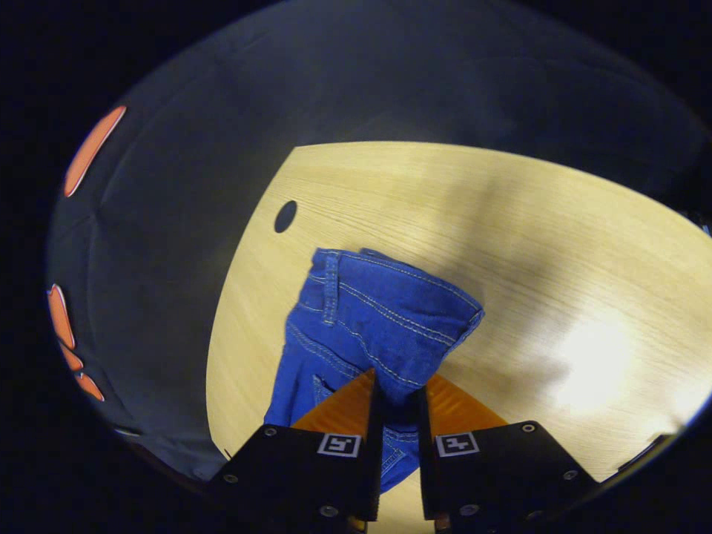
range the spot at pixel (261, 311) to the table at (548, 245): 31.3 cm
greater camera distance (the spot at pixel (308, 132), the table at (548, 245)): The spot at pixel (308, 132)
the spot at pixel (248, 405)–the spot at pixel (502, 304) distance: 35.9 cm
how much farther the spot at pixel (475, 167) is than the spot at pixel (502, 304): 3.9 cm
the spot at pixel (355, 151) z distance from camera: 27.4 cm
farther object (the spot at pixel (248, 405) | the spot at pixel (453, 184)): The spot at pixel (248, 405)
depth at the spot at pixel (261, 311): 28.9 cm
